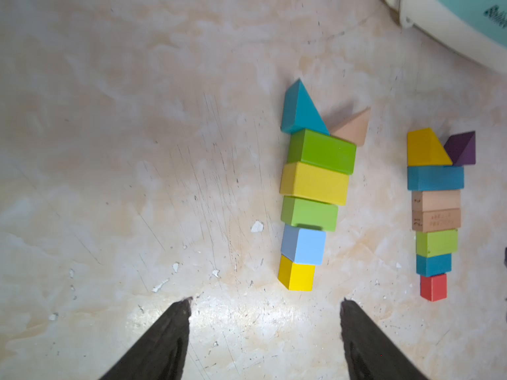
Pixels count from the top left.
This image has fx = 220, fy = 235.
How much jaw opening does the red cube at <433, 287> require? 3.5 cm
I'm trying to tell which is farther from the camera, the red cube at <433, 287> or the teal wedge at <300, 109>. the red cube
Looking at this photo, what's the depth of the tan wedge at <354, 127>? 22.0 cm
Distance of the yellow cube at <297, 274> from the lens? 20.3 cm
